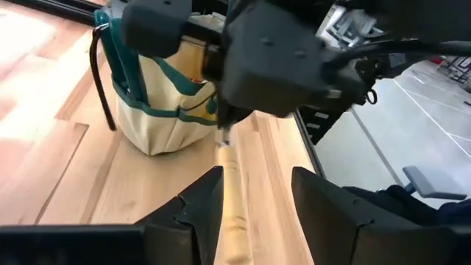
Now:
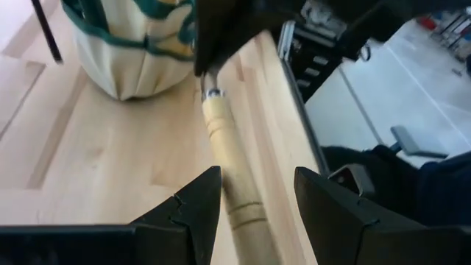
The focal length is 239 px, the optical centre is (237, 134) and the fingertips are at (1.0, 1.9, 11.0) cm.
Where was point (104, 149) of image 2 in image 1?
[137, 201]
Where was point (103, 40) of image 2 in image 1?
[143, 111]
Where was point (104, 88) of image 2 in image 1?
[138, 147]
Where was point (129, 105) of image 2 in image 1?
[158, 159]
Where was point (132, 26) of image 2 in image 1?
[167, 101]
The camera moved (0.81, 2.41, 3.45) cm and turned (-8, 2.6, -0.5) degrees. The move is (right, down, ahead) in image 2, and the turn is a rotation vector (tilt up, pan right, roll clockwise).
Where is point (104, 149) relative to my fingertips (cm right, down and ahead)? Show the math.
In image 1: (137, 201)
Lens distortion: small
Without the rotation = (137, 201) rotated by (8, -2.6, 0.5) degrees = (127, 166)
Parallax in x = 127 − 104 = 23 px
Pixels from centre = 127 − 237 = -110 px
Depth = (focal length × move right − pixels from centre × move ahead) / parallax = (239 × 0.81 − (-110) × 3.45) / 23 = (193.59 − (-379.5)) / 23 = 573.09 / 23 = 24.9 cm
Right of the camera = (x − centre x) × depth / focal length = (104 − 237) × 24.9 / 239 = -13.9 cm
Down from the camera = (y − centre y) × depth / focal length = (149 − 134) × 24.9 / 239 = 1.6 cm
From the fingertips = (right, down, depth) − fingertips = (-13.9, 1.6, 24.9) − (1.0, 1.9, 11.0) = (-14.9, -0.3, 13.9) cm
Would closing now pinch that exact spot? no
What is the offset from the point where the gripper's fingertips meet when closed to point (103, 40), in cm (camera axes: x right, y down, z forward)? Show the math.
In image 1: (143, 111)
Lens distortion: small
Without the rotation = (143, 111) rotated by (8, -2.6, 0.5) degrees = (128, 75)
Parallax in y = 75 − 40 = 35 px
Pixels from centre = 75 − 134 = -59 px
Depth = (focal length × move down − pixels from centre × move ahead) / parallax = (239 × 2.41 − (-59) × 3.45) / 35 = (575.99 − (-203.55)) / 35 = 779.54 / 35 = 22.3 cm
Right of the camera ≈ -12.7 cm
Down from the camera ≈ -8.9 cm
From the fingertips = (right, down, depth) − fingertips = (-12.7, -8.9, 22.3) − (1.0, 1.9, 11.0) = (-13.7, -10.8, 11.3) cm
Would closing now pinch that exact spot? no
